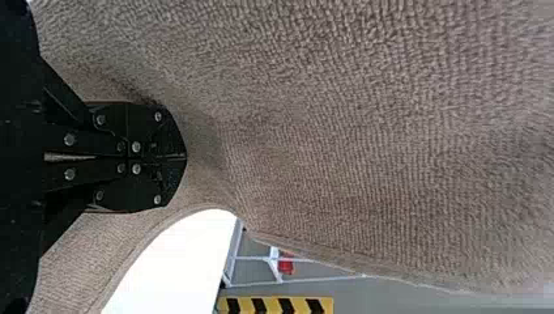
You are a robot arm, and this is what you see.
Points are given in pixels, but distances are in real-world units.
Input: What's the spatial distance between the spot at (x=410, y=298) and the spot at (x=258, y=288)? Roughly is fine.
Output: They're about 3 feet apart.
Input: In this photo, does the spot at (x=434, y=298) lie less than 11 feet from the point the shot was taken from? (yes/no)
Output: Yes.
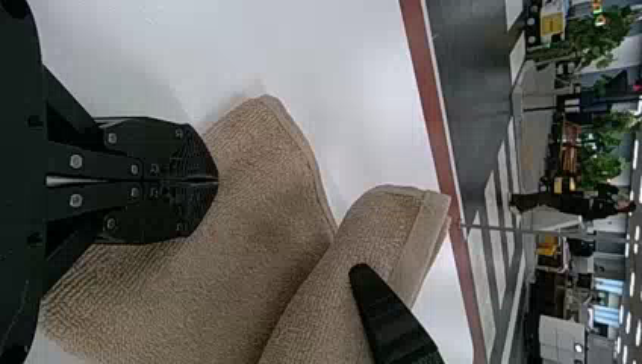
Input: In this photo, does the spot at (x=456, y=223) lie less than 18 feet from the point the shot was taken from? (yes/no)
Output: Yes.
